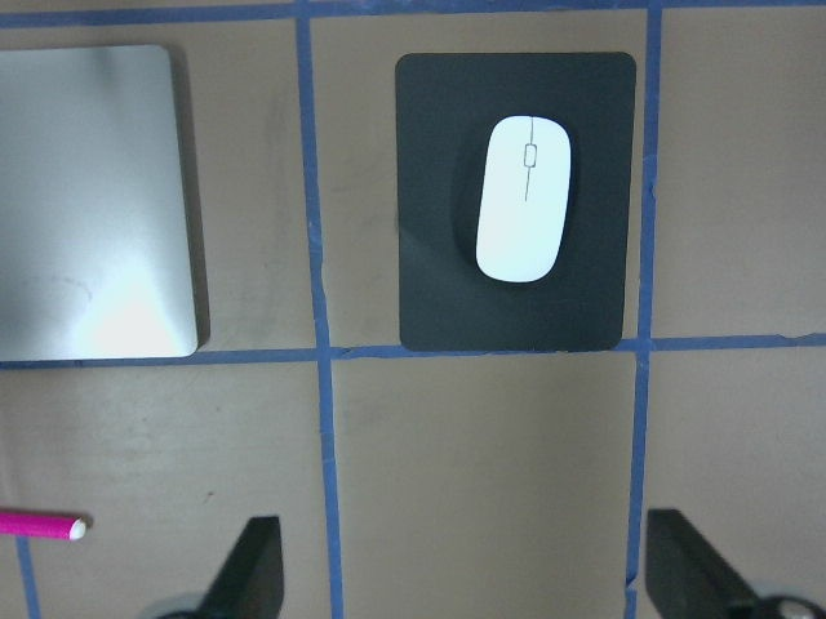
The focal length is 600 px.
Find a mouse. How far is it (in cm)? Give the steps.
Location: (525, 183)
Edge pixels: (514, 283), (534, 116)
Size in the image = √((534 - 514)² + (283 - 116)²) = 168 px
Real size ≈ 11.3 cm
Distance = focal length · real size / size in the image = 600 · 11.3 / 168 = 40.4 cm
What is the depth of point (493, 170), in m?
0.401
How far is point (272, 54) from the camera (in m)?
0.405
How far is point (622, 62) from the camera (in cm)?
40.8
